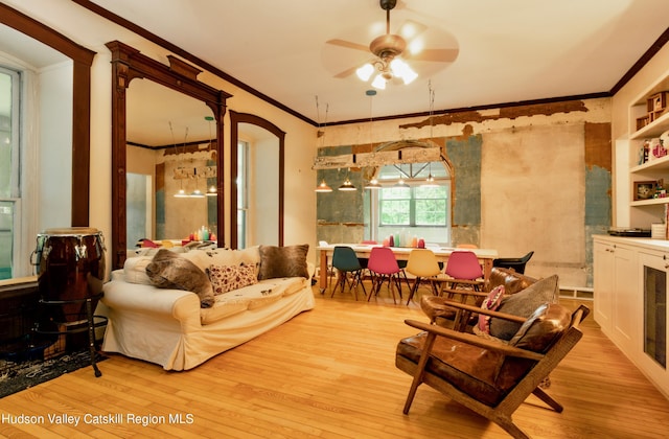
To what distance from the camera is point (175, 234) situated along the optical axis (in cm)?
414

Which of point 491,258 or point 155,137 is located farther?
point 491,258

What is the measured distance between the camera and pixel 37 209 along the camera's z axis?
3217 mm

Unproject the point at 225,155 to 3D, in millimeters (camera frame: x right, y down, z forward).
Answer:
(-1528, -899, 4805)

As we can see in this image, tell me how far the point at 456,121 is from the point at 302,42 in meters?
3.56

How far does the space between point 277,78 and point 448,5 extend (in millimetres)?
2562

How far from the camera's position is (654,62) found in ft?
13.1

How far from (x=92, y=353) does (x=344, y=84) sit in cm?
445

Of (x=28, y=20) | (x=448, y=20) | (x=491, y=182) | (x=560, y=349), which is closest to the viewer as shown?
(x=560, y=349)

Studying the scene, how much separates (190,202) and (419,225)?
4376 mm

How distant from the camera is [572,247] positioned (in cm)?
562

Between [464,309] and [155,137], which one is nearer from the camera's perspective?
[464,309]

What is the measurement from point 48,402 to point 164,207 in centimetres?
217

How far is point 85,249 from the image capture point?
2789 mm

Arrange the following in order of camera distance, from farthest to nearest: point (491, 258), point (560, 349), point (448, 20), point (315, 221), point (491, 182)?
point (315, 221) → point (491, 182) → point (491, 258) → point (448, 20) → point (560, 349)

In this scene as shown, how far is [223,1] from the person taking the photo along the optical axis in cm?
320

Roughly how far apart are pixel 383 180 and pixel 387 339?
4.05m

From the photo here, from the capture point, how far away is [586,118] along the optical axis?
18.1 feet

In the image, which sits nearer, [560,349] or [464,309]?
[560,349]

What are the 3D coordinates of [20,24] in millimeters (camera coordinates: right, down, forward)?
(-2511, -1559, 2746)

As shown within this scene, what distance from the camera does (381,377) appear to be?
276cm

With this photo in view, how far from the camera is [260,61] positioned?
4.38 m

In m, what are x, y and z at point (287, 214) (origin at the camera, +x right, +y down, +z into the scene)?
(-0.87, -0.09, 6.41)
